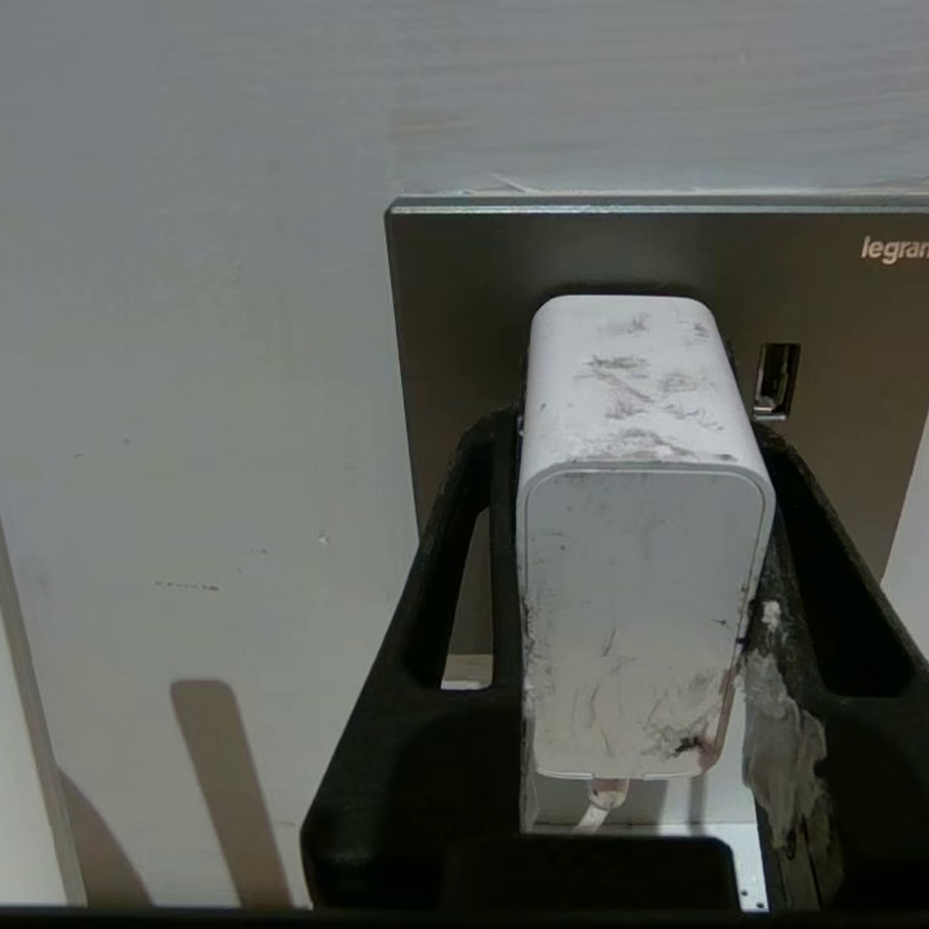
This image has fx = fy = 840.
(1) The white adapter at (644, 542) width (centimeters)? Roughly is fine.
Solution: I'd estimate 3 cm.
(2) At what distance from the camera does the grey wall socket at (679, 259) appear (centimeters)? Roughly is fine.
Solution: 12 cm.
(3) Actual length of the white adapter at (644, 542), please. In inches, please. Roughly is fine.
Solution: Roughly 3 in.
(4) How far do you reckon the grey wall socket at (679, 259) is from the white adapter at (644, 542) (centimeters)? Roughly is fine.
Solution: The distance is about 4 cm.
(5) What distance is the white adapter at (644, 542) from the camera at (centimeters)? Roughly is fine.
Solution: Looks like 10 cm.
